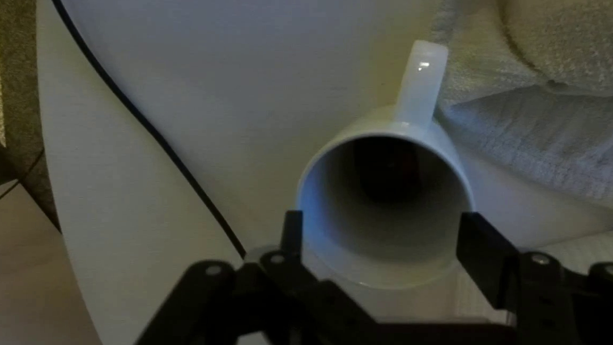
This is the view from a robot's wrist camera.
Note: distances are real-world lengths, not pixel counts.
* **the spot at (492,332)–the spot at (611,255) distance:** 204 mm
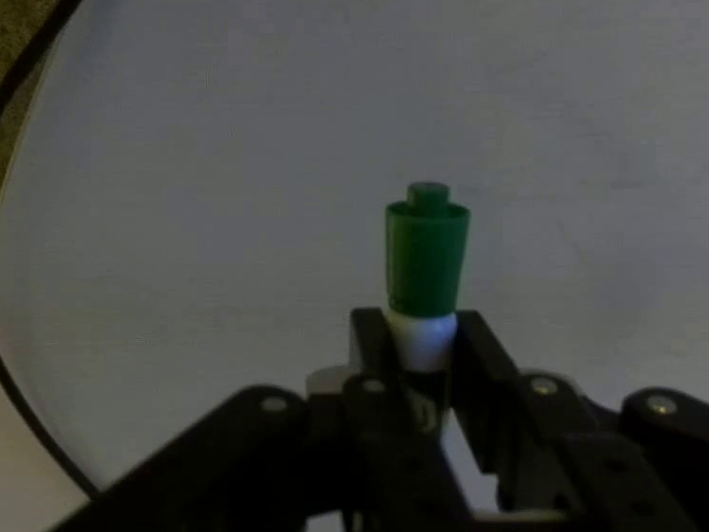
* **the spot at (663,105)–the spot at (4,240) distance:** 283 mm
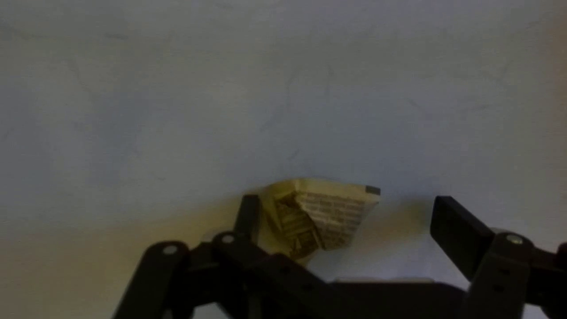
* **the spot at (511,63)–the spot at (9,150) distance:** 230 mm
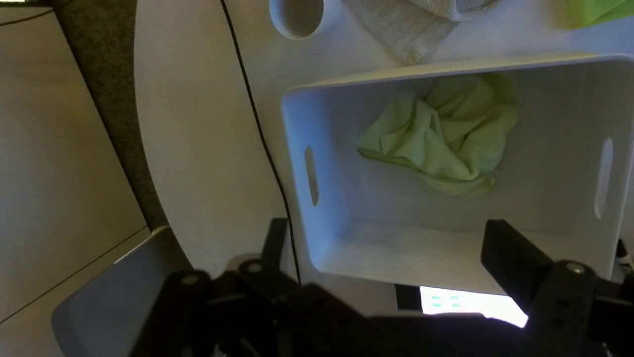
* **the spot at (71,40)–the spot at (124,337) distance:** 1424 mm
